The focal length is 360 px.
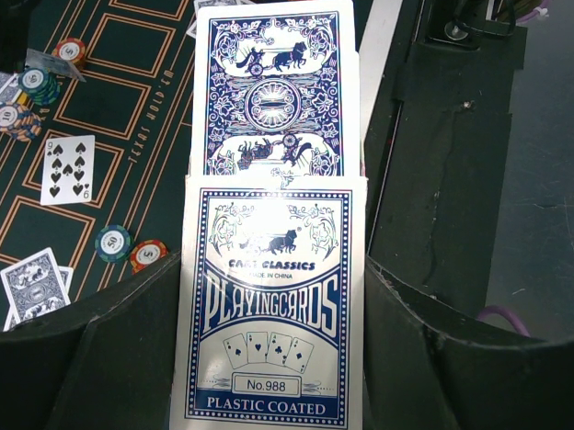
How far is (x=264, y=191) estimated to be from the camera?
0.432ft

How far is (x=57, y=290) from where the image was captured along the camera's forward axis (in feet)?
1.331

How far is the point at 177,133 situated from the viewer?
0.450m

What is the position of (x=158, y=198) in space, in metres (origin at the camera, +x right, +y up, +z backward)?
(-0.153, 0.020, -0.430)

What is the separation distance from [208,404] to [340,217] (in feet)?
0.254

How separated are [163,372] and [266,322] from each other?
3.6 centimetres

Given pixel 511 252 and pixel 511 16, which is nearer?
pixel 511 252

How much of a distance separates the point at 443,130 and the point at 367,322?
1.286ft

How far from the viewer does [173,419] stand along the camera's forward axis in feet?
0.392

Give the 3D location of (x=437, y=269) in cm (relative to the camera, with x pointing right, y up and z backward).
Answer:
(16.8, -6.1, -40.3)

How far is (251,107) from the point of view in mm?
142

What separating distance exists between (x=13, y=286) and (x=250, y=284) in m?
0.418

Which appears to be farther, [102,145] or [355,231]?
[102,145]

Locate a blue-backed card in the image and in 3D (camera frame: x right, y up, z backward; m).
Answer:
[274, 95], at (-0.005, 0.047, -0.142)

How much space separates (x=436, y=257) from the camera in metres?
0.406

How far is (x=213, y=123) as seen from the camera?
0.466ft

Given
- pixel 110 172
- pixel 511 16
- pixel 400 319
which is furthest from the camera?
pixel 511 16

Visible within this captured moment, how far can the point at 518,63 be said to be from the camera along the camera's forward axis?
0.463m
